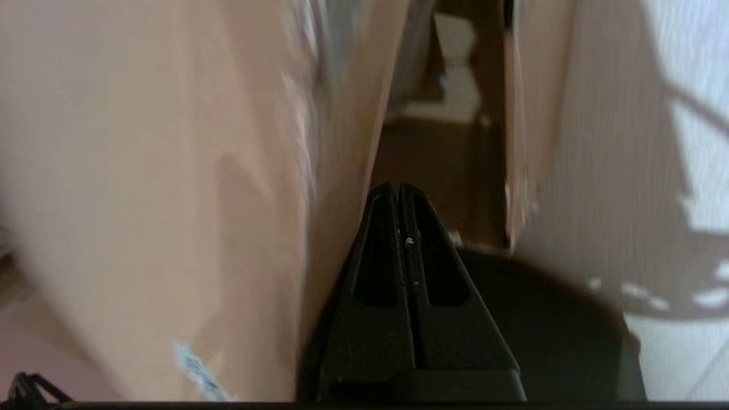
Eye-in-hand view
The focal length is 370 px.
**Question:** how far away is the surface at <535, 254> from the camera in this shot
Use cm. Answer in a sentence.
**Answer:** The estimated depth of the surface at <535, 254> from the camera is 39.9 cm.

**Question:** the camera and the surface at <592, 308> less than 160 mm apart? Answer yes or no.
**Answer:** No

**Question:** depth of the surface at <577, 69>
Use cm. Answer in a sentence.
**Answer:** The surface at <577, 69> sits 24.8 cm from the camera.

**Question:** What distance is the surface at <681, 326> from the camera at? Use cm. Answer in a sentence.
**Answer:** In this image, the depth of the surface at <681, 326> is roughly 35.8 cm.

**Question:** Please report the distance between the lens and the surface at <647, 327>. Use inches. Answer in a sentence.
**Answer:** The surface at <647, 327> lies at roughly 15.0 in from the camera.

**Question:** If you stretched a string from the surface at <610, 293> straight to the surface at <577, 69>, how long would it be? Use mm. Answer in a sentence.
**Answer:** The actual distance between the surface at <610, 293> and the surface at <577, 69> is close to 253 mm.

